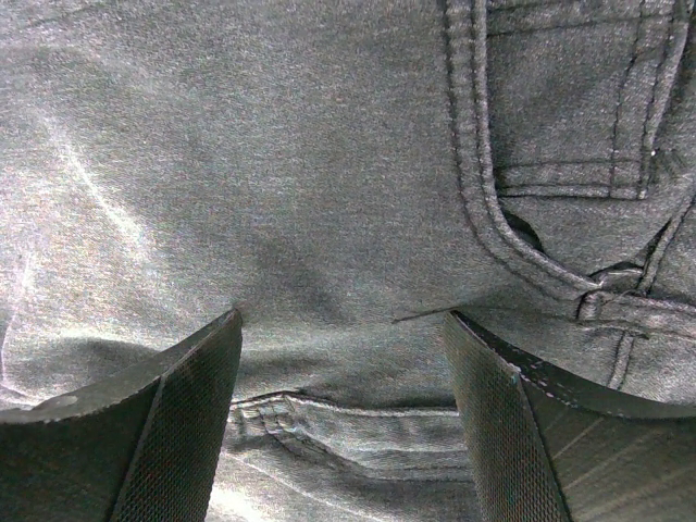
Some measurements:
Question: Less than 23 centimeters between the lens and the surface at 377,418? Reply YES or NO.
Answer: YES

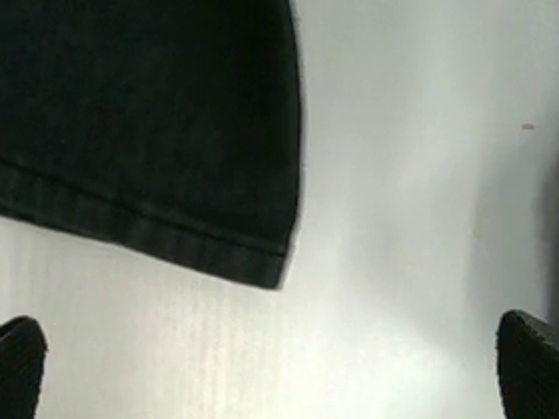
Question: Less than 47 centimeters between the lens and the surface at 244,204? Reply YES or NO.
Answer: YES

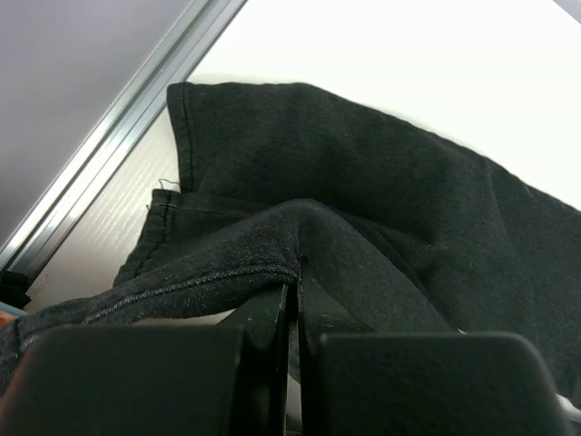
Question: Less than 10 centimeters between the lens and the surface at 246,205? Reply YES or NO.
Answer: NO

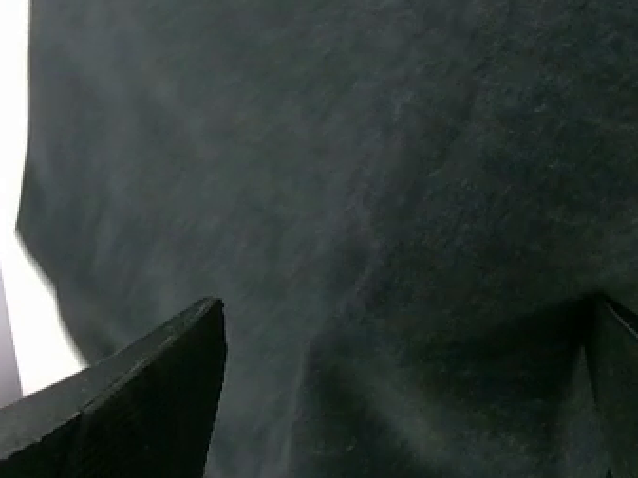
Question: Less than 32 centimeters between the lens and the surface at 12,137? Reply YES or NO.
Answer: NO

